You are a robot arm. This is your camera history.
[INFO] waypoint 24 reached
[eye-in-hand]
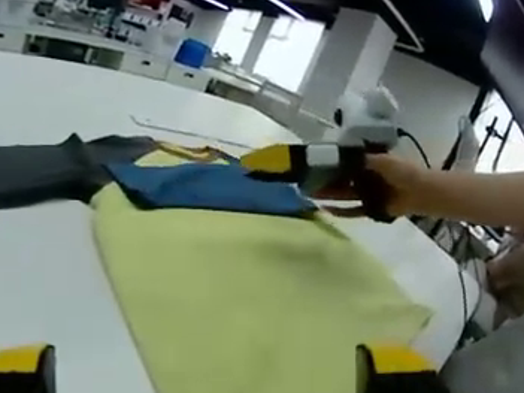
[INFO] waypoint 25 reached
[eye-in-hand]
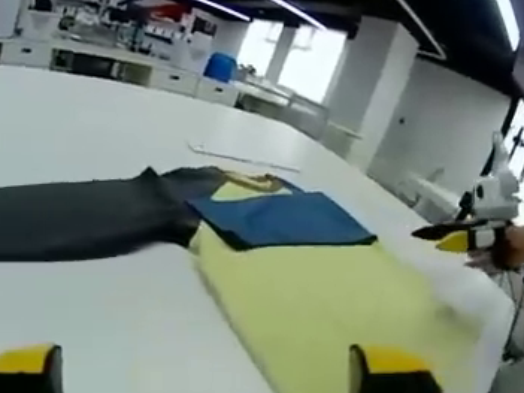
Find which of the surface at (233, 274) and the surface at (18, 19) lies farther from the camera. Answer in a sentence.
It would be the surface at (18, 19).
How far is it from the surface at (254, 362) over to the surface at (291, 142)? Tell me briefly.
Close to 89.5 centimeters.
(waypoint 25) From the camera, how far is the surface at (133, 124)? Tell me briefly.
Estimated at 56.2 centimeters.
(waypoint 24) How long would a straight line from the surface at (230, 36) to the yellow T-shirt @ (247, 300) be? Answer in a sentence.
It comes to 745.4 centimeters.
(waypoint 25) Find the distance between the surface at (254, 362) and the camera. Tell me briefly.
19.9 centimeters from the camera.
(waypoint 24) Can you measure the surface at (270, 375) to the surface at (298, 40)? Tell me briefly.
About 650.8 centimeters.
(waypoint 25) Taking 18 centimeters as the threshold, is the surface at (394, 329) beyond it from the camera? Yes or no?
Yes
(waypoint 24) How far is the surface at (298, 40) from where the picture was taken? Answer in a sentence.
The surface at (298, 40) sits about 578.3 centimeters away.
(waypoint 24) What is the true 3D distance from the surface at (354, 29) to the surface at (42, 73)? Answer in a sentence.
That's roughly 485.9 centimeters.
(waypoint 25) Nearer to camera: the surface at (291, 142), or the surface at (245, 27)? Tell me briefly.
The surface at (291, 142), I think.
